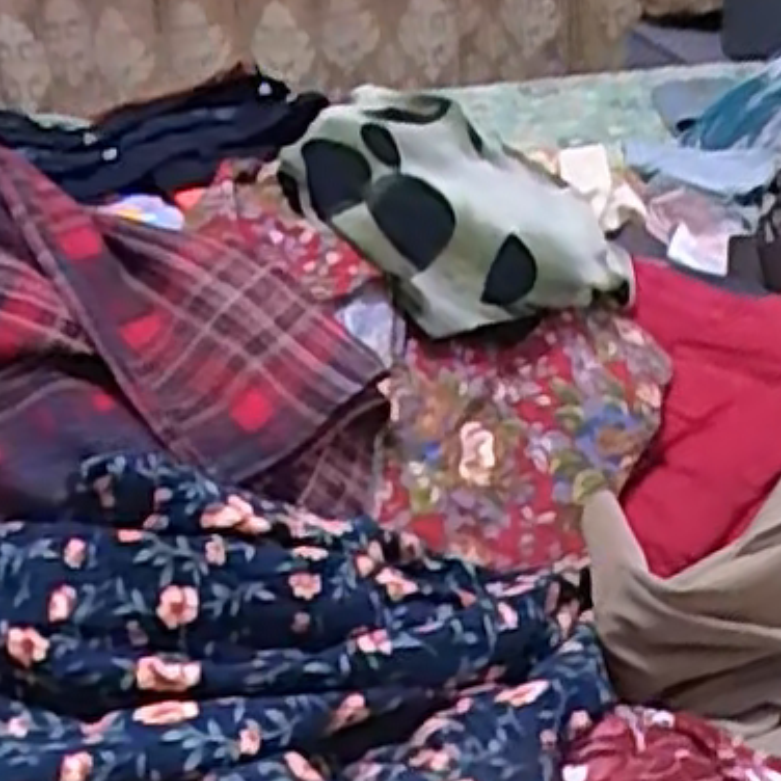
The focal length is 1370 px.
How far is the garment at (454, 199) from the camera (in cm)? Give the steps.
Edge pixels: (345, 101), (563, 311)
Real size ≈ 17.0 cm
Size in pixels = sqrt((563 - 345)^2 + (311 - 101)^2) = 303 px
Distance = focal length * real size / size in pixels = 1370 * 17.0 / 303 = 76.9 cm
